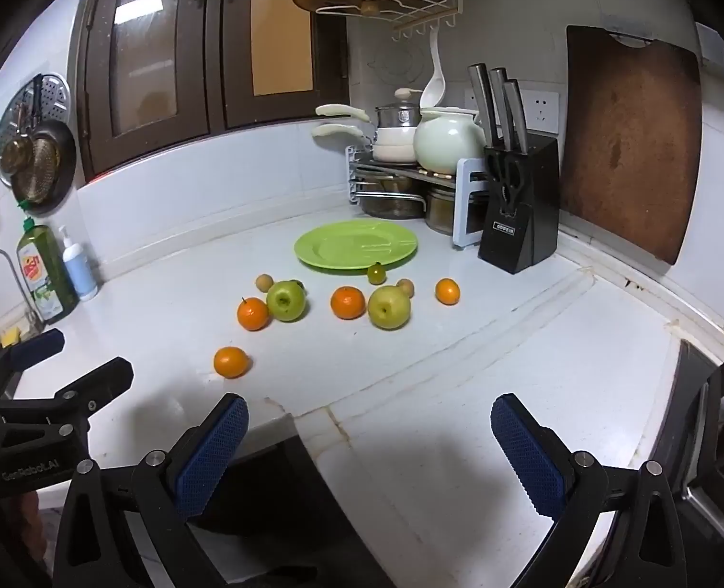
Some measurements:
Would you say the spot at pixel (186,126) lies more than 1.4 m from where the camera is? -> No
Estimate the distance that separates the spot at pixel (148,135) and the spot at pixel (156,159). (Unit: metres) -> ~0.102 m
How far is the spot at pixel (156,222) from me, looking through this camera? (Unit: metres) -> I'd say 0.580 m.
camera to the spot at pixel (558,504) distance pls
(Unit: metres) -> Roughly 0.050 m.
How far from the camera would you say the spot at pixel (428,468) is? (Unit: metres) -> 0.198 m from the camera.
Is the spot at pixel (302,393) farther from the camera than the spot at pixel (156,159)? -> No
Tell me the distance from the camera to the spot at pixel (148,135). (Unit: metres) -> Estimated at 0.518 m.
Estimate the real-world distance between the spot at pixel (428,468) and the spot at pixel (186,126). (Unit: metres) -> I get 0.834 m.
